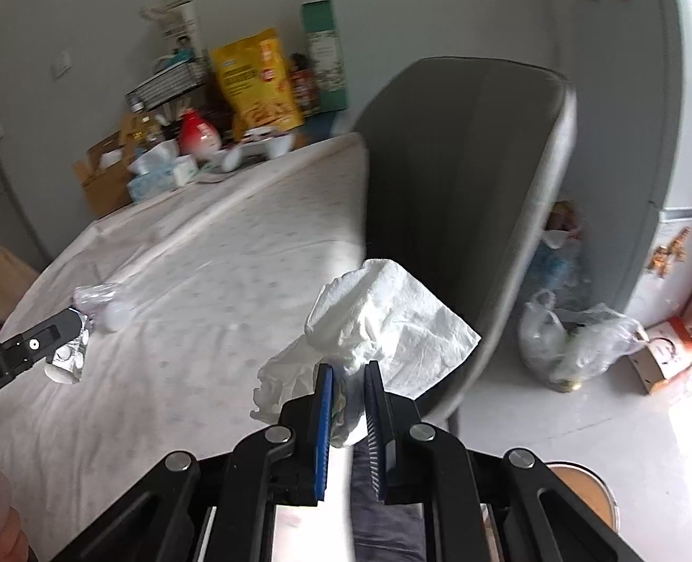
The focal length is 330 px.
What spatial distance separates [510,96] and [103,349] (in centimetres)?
56.0

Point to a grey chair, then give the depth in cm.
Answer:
[462,199], 43.2 cm

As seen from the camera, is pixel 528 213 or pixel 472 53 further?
pixel 472 53

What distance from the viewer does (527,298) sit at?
98.9cm

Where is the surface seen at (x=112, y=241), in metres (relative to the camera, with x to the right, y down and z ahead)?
(-0.437, -0.076, 0.498)

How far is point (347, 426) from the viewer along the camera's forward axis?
0.399 ft

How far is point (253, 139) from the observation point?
597mm

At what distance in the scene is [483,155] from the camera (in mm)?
369

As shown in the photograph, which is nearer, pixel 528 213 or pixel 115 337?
pixel 528 213

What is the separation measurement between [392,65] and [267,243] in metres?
0.814

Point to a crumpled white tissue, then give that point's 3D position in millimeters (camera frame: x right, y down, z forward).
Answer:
(388, 316), at (17, 15, 135)

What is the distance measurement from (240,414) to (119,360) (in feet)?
0.545

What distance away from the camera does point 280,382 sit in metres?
0.128

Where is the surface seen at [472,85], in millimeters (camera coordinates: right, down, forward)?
(192, -298, 408)

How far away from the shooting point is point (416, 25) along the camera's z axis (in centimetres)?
74.6

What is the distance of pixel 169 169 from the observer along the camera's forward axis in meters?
0.575

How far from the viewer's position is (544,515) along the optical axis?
0.142 feet

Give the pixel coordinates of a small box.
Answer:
[665,353]

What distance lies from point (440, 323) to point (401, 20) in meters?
1.006

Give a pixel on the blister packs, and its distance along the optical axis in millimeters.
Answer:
(71, 356), 141 millimeters

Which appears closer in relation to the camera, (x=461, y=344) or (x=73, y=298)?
(x=461, y=344)
